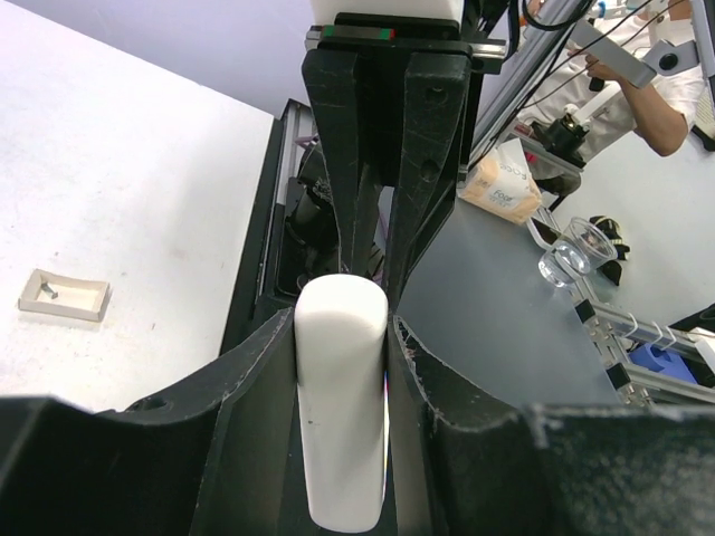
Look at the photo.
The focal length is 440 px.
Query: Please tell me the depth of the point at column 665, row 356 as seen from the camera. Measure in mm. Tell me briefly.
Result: Somewhere near 738 millimetres.
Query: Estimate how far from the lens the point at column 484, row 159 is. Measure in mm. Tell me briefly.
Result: The point at column 484, row 159 sits about 738 millimetres away.
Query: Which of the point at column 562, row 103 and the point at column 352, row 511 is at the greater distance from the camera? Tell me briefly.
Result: My answer is the point at column 562, row 103.
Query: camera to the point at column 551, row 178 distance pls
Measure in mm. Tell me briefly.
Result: The depth is 1426 millimetres.
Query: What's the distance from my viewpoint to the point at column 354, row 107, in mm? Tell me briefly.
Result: Its depth is about 173 millimetres.
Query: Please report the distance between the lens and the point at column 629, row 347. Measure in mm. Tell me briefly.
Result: Maybe 713 millimetres.
